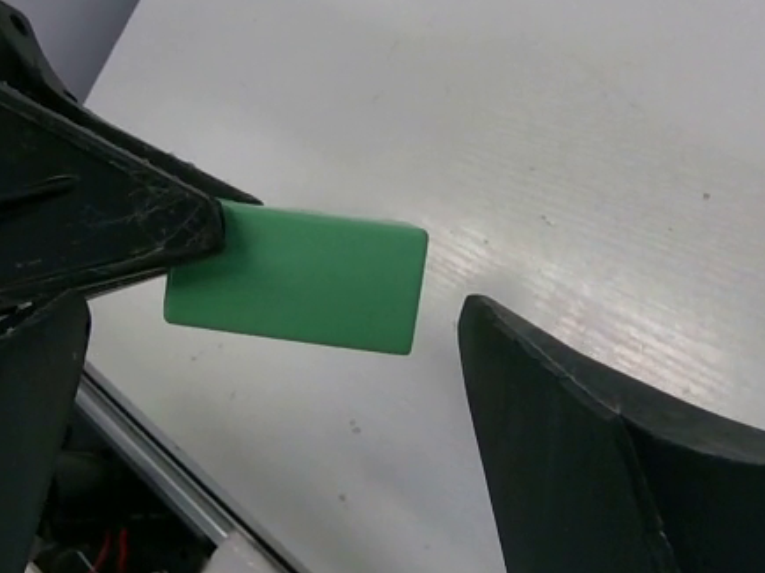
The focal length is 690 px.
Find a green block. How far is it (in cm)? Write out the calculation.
Pixel: (299, 276)
Opposite edges: (192, 262), (419, 291)
Apparent span = √((419 − 192)² + (291 − 262)²) = 229 px
Actual span ≈ 5.2 cm
Depth = focal length × actual span / apparent span = 690 × 5.2 / 229 = 15.7 cm
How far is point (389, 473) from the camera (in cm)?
38.2
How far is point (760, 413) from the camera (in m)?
0.301
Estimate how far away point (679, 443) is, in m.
0.071
